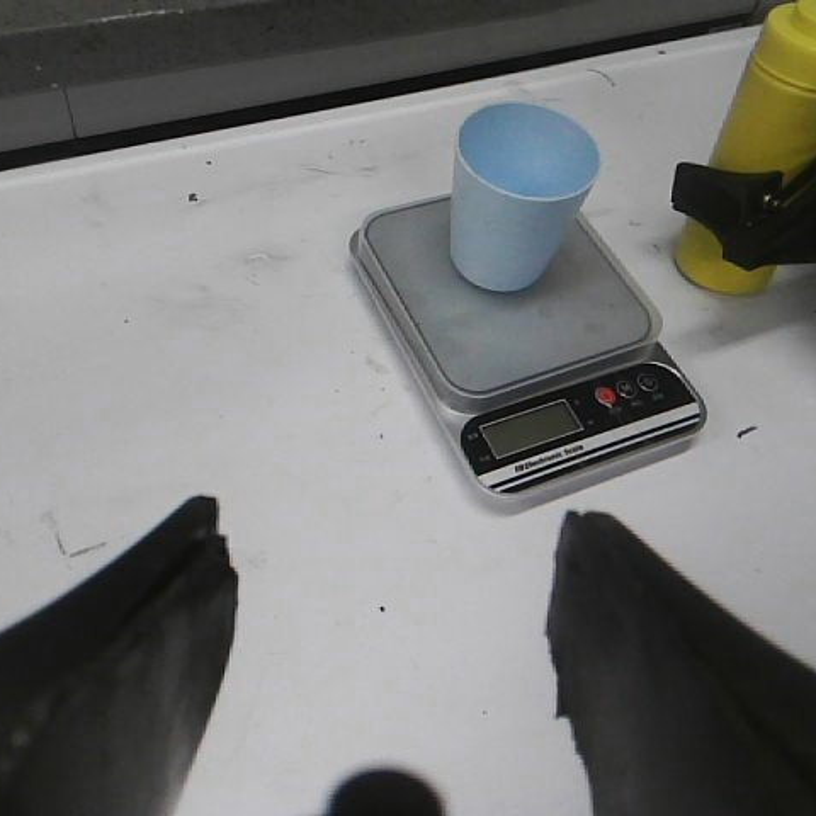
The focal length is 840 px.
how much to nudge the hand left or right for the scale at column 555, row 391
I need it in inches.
right by 3.3
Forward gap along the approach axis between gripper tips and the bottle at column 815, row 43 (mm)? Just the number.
359
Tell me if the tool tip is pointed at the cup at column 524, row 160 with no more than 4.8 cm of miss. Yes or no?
no
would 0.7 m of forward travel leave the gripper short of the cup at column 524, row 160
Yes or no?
no
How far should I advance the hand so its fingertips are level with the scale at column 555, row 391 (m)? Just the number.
0.330
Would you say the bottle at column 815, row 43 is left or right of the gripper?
right
